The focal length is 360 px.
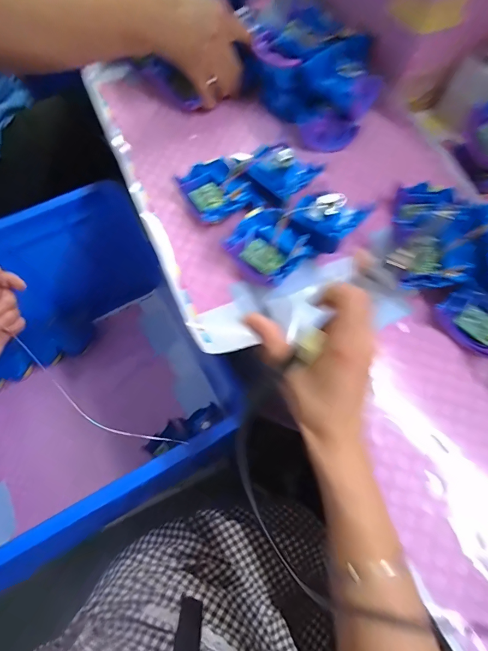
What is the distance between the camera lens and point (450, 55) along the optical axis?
490mm

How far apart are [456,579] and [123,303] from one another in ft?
2.60

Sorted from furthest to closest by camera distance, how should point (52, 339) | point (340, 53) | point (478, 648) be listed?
point (52, 339) > point (340, 53) > point (478, 648)

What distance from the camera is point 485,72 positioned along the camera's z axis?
47.4 cm

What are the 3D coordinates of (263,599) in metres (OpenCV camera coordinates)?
(0.025, 0.356, 0.471)

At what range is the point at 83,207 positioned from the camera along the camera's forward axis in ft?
2.14

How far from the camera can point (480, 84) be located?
0.48 meters

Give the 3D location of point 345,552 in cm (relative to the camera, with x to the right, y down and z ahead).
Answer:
(7.2, 16.2, 25.7)

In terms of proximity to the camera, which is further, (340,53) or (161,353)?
(161,353)

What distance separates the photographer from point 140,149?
1.667 ft

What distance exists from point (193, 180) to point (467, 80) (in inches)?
15.55

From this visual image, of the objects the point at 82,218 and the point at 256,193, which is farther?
the point at 82,218

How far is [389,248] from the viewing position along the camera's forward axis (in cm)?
41.8

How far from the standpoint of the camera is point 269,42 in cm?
48.8

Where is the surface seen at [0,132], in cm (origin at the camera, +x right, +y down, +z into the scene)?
(-45.8, -36.1, 67.9)

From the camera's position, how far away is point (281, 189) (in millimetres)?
444

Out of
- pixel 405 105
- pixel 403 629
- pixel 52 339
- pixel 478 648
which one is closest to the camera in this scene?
pixel 403 629

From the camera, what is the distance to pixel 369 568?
0.824 feet

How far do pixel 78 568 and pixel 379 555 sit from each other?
772 mm

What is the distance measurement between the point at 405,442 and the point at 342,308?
180 mm

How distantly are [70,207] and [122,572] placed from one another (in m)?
0.57

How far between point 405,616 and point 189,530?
1.043 feet
